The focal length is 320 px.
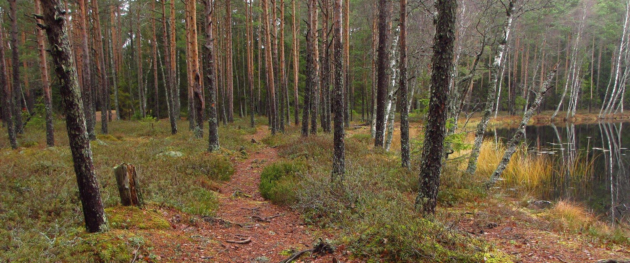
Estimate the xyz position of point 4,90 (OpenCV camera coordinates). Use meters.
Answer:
(-13.48, -1.76, 13.84)

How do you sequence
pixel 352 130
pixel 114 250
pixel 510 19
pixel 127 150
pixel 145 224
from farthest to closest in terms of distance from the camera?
pixel 352 130, pixel 127 150, pixel 510 19, pixel 145 224, pixel 114 250

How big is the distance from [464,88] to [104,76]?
22.6 meters

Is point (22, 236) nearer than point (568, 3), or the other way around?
point (22, 236)

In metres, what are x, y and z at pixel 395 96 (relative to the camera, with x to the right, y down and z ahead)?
(3.77, -1.61, 14.86)

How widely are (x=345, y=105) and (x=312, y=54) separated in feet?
31.8

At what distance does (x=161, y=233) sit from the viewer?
16.1 feet

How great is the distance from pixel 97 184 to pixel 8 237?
1.23 m

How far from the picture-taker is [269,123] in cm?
2373

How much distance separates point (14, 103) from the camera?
16.2 metres

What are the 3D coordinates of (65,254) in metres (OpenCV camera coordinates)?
(-2.88, 1.42, 3.69)

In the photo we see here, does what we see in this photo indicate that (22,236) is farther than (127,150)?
No

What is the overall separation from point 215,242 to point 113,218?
156 cm

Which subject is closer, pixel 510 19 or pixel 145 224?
pixel 145 224

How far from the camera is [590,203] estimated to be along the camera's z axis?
930 cm

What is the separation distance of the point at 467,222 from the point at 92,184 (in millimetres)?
6401

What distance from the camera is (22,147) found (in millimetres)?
12703

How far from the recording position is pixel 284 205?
7547 millimetres

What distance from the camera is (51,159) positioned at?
9219 mm

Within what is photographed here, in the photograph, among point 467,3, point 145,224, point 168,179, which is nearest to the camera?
point 145,224

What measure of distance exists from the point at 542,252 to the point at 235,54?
3353cm

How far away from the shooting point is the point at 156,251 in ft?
14.3

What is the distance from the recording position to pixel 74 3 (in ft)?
59.2
